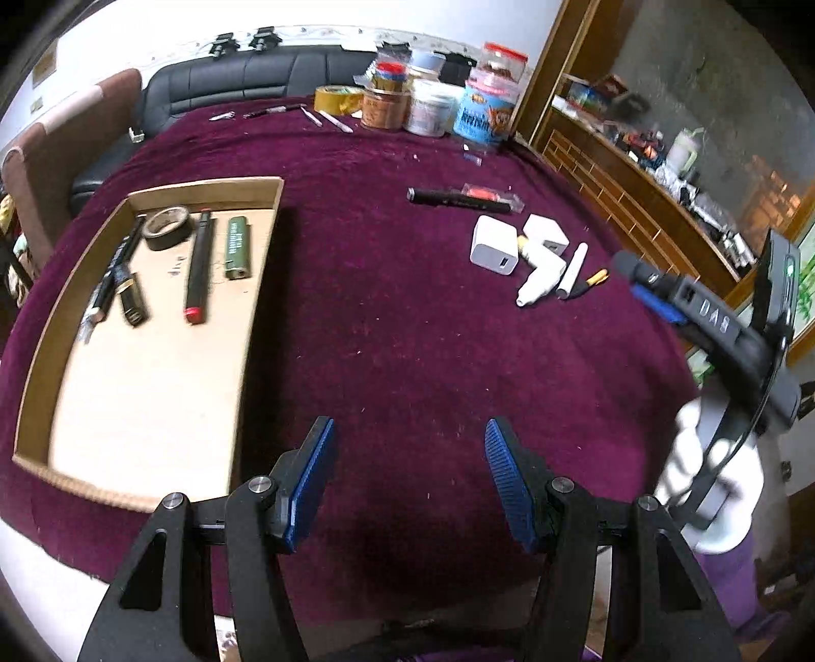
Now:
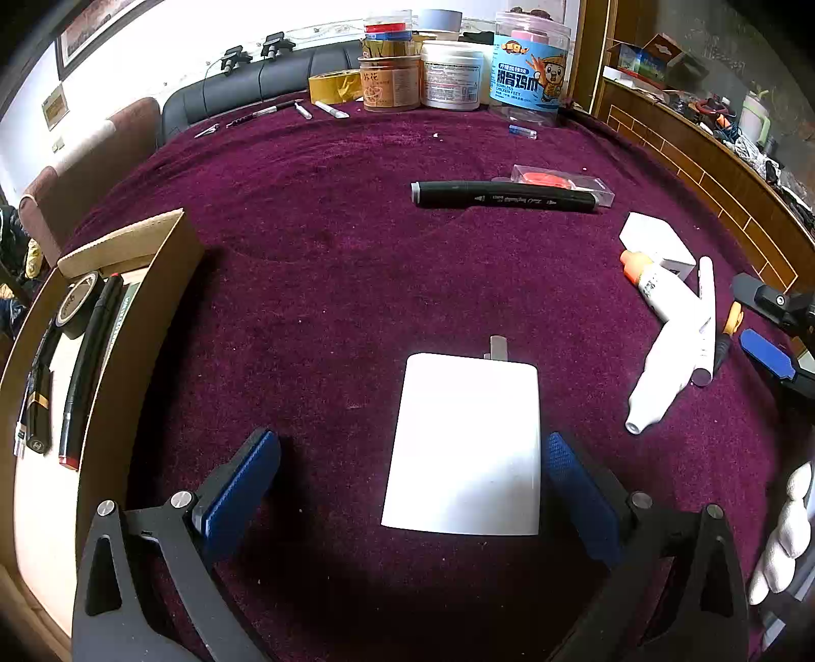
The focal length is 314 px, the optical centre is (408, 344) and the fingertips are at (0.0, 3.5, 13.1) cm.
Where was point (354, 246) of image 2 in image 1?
[379, 217]
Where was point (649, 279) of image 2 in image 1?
[529, 248]
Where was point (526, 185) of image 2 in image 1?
[470, 196]
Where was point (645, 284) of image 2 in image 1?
[526, 251]
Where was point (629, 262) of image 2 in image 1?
[522, 240]
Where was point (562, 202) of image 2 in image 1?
[490, 207]
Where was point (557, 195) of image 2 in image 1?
[488, 203]
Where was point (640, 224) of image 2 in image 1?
[536, 221]
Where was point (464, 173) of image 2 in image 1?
[434, 185]
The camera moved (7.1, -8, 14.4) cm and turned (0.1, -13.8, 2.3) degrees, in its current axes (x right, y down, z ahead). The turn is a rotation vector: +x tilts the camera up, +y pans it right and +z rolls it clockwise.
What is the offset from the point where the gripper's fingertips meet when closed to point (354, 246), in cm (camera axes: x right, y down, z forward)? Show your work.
In image 1: (379, 217)
Lens distortion: small
Without the rotation = (379, 217) rotated by (-0.1, 13.8, -2.3) degrees = (450, 217)
Parallax in x = 450 - 354 = 96 px
Pixels from centre = 450 - 408 = 42 px
Depth = (focal length * move right - pixels from centre * move ahead) / parallax = (314 * 7.1 - 42 * 14.4) / 96 = (2229.4 - 604.8) / 96 = 1624.6 / 96 = 16.9 cm
Right of the camera: about -3.1 cm
Down from the camera: about -5.5 cm
Offset = (right, down, depth) - fingertips = (-3.1, -5.5, 16.9) - (0.0, 3.5, 13.1) = (-3.1, -9.0, 3.8) cm
Would closing now pinch that exact spot? no
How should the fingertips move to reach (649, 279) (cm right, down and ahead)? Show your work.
In image 1: (529, 248)
Lens distortion: too large to triangulate
Depth by eye: about 13.7 cm
Right of the camera: about 13.8 cm
Down from the camera: about -3.7 cm
Offset = (right, down, depth) - fingertips = (13.8, -3.7, 13.7) - (0.0, 3.5, 13.1) = (13.8, -7.2, 0.6) cm
Would closing now pinch that exact spot? no
